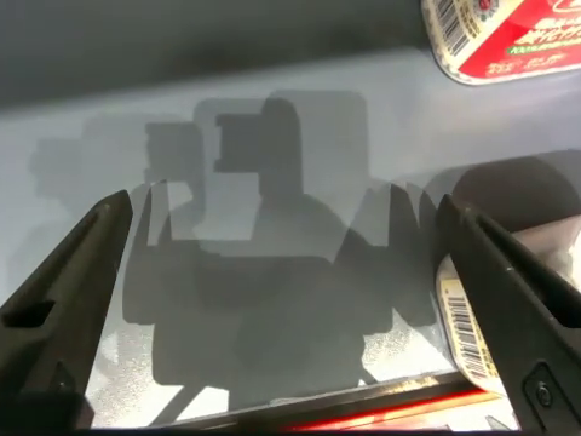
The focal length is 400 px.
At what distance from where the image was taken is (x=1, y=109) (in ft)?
0.505

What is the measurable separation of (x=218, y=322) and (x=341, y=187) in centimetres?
7.1

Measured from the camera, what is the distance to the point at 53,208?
14.7 centimetres

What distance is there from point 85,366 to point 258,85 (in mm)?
125

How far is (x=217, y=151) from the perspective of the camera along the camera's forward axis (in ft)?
0.518

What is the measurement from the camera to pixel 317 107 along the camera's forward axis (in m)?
0.166

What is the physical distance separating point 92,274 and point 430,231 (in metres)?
0.123

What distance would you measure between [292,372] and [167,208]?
0.077m

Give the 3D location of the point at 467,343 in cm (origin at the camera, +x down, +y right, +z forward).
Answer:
(4.3, 6.0, 13.7)

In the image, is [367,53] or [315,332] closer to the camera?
[315,332]

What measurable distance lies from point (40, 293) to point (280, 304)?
8.5 centimetres

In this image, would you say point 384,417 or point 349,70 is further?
point 349,70

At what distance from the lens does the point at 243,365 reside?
14.1cm

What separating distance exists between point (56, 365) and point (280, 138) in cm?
11.5

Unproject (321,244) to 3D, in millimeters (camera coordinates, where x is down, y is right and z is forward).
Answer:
(10, 12, 153)

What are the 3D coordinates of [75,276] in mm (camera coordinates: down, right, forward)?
(14, -49, 86)

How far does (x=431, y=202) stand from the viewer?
162 millimetres

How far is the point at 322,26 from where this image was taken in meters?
0.175

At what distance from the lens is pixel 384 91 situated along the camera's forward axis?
0.170 metres

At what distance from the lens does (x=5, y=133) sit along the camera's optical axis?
152 millimetres
